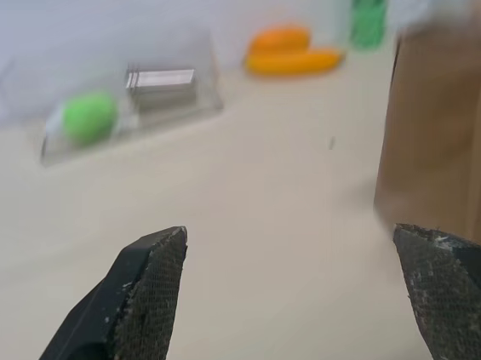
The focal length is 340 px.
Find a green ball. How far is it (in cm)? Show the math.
Location: (90, 114)
Edge pixels: (63, 124), (117, 113)
Apparent size = sqrt((117 - 63)^2 + (124 - 113)^2) = 55 px
Real size ≈ 6.7 cm
Depth = focal length * real size / apparent size = 340 * 6.7 / 55 = 41.4 cm
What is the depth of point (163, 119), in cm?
45.2
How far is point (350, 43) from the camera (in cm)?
64.9
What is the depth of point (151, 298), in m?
0.072
